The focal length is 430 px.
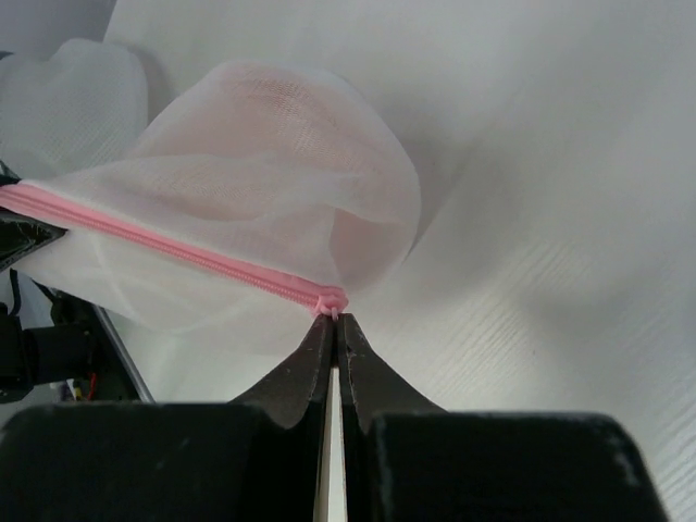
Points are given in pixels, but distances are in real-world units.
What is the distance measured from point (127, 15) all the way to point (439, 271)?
0.457 metres

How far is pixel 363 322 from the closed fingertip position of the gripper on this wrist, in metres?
0.143

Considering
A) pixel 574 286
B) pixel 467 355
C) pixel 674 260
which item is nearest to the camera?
pixel 674 260

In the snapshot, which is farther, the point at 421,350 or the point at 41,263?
the point at 421,350

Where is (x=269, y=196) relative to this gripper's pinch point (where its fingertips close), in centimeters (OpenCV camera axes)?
(-2.6, -4.6, 1.4)

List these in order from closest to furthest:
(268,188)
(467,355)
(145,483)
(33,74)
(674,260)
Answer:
(145,483) < (268,188) < (674,260) < (467,355) < (33,74)

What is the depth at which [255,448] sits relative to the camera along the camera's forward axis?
1.27 inches

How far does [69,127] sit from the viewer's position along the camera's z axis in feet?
1.258

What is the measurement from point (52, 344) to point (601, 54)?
0.537m

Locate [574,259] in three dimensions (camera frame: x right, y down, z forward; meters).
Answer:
(0.116, -0.003, 0.217)

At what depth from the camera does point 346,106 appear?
0.186 metres

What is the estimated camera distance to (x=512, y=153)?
0.234 metres

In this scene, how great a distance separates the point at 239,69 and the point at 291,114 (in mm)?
31

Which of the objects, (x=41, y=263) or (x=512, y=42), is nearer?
(x=41, y=263)

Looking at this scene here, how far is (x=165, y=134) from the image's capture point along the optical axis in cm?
17.4

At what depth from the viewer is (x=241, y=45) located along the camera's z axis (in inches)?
14.14

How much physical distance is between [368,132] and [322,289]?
82 millimetres

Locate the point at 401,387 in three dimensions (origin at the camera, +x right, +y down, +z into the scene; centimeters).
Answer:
(1.1, 2.5, 8.6)

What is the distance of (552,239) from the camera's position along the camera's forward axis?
22.3 cm

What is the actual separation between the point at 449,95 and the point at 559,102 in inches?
2.46

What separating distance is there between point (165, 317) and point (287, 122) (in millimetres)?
97

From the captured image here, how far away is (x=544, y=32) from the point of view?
22.5 centimetres

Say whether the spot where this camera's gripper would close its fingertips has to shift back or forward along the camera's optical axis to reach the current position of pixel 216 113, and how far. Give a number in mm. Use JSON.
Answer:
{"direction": "forward", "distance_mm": 29}

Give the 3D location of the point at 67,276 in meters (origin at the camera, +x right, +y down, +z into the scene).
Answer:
(-0.120, 0.005, 0.180)

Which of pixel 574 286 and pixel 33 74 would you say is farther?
pixel 33 74

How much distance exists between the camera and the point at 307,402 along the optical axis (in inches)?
2.96

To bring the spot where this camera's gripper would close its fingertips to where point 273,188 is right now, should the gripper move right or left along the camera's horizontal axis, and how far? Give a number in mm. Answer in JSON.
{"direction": "left", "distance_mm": 25}
